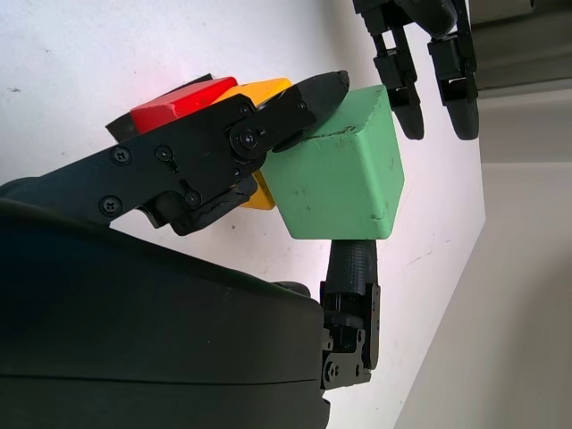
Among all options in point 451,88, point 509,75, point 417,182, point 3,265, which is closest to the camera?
point 3,265

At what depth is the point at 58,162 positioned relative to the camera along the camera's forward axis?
190 millimetres

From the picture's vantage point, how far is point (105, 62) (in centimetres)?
20.2

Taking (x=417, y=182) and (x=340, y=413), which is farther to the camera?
(x=417, y=182)

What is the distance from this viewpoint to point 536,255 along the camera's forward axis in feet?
2.999

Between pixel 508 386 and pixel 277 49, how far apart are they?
790mm

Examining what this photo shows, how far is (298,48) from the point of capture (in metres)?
0.325

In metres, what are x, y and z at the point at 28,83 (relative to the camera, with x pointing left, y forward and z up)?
(0.134, 0.176, 0.067)

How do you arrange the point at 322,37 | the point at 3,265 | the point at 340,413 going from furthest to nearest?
the point at 340,413
the point at 322,37
the point at 3,265

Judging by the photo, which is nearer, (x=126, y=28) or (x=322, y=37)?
(x=126, y=28)

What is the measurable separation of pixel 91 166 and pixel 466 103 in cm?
25.9

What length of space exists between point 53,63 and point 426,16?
218mm

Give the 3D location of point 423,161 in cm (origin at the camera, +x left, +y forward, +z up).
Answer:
(-21.5, 58.2, 9.0)

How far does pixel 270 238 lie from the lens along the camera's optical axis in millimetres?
327

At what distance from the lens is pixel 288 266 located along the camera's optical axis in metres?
0.351

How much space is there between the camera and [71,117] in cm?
19.2

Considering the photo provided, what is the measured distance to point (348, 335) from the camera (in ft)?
0.405

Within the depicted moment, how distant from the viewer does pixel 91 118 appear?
0.656 ft

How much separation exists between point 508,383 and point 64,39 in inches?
35.31

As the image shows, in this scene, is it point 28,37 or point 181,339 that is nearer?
point 181,339

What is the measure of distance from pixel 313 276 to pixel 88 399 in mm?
338

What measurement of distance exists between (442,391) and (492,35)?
5.312ft

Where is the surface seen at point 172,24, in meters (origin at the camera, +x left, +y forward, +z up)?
(0.080, 0.230, 0.126)
